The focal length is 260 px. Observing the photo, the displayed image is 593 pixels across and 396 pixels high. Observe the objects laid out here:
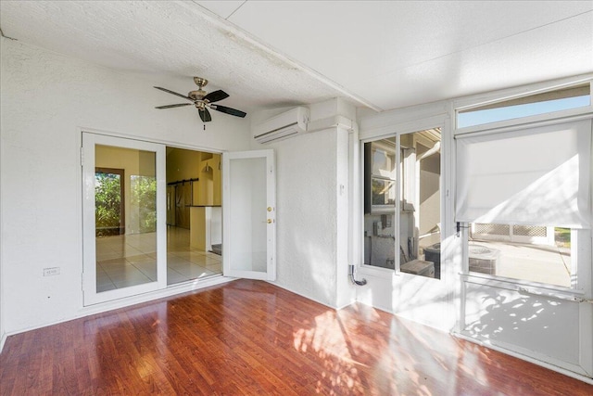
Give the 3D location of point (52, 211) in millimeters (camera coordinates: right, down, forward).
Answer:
(-2595, 148, 2729)

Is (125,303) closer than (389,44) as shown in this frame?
No

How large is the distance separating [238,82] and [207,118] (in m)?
0.62

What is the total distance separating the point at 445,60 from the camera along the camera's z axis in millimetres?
2113

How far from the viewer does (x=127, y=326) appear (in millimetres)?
2744

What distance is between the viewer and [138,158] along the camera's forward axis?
3482 millimetres

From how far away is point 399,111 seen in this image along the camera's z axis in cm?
319

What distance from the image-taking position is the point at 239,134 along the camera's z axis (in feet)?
14.5

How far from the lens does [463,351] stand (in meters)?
2.37

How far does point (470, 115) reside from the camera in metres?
2.74

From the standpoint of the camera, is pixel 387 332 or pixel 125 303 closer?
pixel 387 332

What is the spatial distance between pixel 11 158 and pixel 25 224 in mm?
669

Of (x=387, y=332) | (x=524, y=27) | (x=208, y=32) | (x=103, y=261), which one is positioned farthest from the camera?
(x=103, y=261)

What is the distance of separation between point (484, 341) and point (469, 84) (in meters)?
2.51

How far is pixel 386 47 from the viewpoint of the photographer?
200 cm

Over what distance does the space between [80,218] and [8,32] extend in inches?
71.9

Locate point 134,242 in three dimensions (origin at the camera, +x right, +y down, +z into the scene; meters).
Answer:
(-2.29, 0.63, 3.64)

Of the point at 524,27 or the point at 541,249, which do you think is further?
the point at 541,249

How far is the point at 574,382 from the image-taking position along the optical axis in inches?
78.8

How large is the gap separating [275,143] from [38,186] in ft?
9.34

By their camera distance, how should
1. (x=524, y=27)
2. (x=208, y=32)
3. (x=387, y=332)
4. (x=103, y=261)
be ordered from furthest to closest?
(x=103, y=261), (x=387, y=332), (x=208, y=32), (x=524, y=27)

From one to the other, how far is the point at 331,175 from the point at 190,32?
2086 millimetres

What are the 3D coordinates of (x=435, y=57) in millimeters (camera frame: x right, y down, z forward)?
(1127, -1138, 2074)
